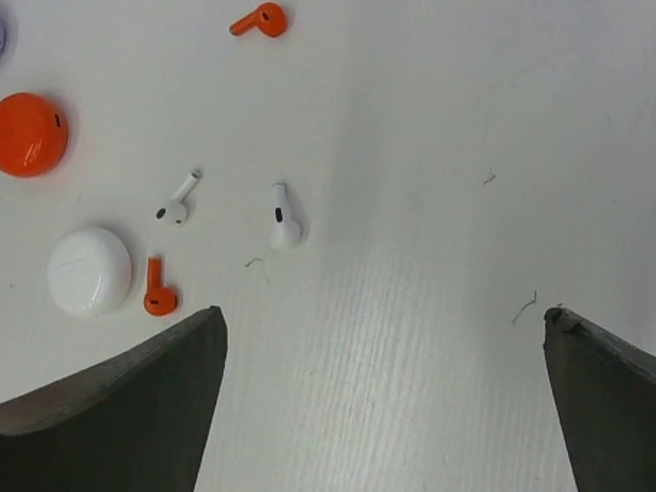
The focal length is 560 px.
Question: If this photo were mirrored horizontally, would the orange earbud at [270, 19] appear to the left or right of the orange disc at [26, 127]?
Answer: left

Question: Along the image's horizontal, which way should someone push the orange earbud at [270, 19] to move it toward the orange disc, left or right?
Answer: left

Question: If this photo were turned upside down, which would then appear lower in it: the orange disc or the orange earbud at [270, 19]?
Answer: the orange earbud

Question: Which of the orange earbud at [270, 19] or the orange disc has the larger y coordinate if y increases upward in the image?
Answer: the orange earbud

